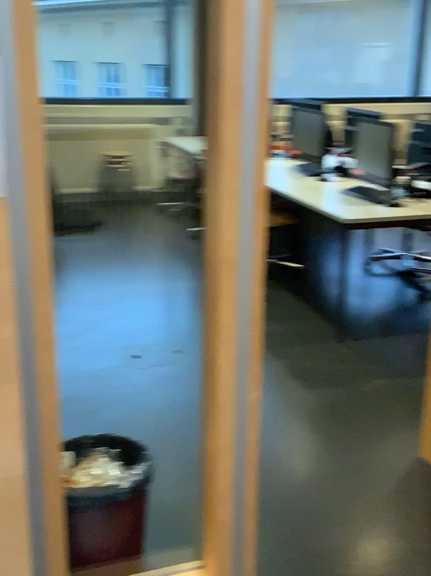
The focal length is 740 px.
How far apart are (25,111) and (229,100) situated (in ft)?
1.54

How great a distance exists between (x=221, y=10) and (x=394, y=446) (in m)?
2.07

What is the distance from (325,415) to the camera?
3362mm

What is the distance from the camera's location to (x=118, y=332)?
4.25 meters

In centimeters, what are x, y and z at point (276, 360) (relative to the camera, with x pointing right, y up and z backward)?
(33, -39, -394)

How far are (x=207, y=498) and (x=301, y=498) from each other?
2.53ft

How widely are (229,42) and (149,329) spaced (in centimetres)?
276

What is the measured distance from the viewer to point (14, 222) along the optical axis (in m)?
1.64

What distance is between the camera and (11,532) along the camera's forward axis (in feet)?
6.13

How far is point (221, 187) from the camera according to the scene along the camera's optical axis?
1.79 metres

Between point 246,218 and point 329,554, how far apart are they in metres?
1.24

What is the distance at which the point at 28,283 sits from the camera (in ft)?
5.56

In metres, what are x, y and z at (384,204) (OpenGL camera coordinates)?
(1.01, 0.50, -4.39)

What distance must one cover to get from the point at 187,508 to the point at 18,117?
147cm

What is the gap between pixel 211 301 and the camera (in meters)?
1.91

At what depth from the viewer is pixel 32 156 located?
1632mm

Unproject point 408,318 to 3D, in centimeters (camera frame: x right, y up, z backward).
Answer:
(122, -19, -463)

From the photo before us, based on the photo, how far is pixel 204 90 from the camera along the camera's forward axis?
1.75 meters
